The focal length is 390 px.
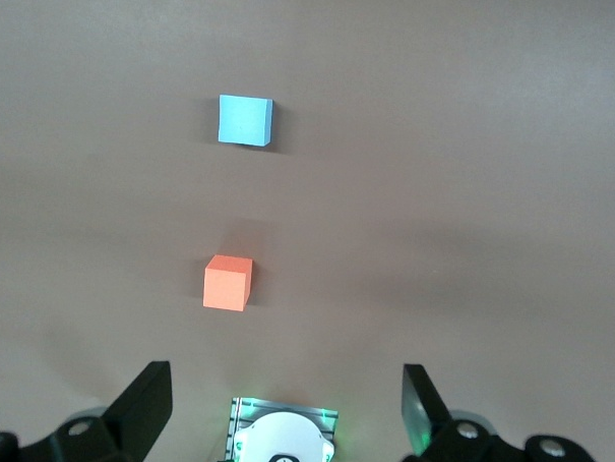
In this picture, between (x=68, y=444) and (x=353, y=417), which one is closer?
(x=68, y=444)

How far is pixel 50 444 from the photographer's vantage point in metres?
0.104

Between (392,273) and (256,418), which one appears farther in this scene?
(256,418)

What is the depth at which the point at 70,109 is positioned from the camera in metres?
0.569

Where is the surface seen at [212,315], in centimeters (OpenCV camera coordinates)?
(-15.8, 14.2, 66.4)

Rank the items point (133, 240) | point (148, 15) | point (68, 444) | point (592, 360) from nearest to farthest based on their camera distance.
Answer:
point (68, 444)
point (148, 15)
point (133, 240)
point (592, 360)

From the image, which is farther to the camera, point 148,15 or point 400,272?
point 400,272

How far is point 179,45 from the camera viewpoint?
0.539 meters

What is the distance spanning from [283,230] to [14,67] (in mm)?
439

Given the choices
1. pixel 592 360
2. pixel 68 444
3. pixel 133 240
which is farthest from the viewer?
pixel 592 360

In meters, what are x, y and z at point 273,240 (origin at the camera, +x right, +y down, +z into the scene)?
(-0.052, 0.015, 0.621)

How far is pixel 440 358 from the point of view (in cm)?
67.7

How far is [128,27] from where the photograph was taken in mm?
534

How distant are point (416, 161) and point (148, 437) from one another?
1.721 feet

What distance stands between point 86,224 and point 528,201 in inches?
26.95

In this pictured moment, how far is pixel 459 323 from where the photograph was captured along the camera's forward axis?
0.655 meters

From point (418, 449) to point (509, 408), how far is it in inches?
28.27

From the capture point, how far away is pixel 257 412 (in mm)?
722

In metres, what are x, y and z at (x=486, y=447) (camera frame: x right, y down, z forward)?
(0.045, 0.055, 0.098)

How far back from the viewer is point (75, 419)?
0.380ft

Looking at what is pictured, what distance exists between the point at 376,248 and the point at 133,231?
38.3 cm

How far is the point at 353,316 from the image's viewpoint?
0.657m

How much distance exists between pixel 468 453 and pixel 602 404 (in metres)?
0.823
